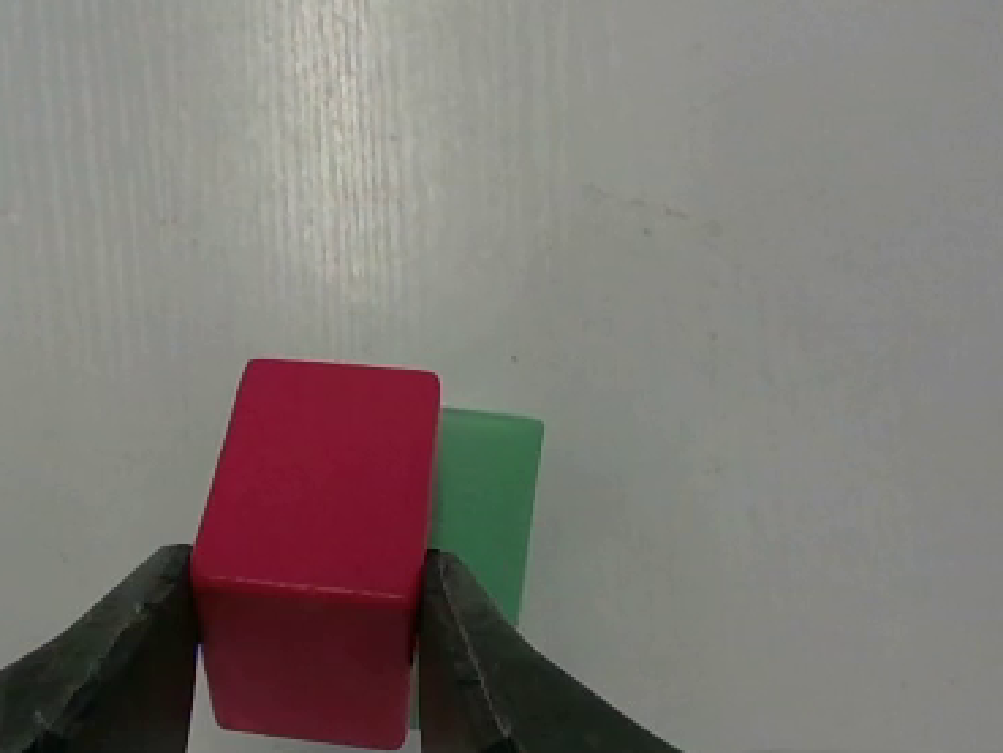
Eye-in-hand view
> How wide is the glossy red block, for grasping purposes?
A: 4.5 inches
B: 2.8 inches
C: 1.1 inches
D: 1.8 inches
C
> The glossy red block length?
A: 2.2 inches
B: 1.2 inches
A
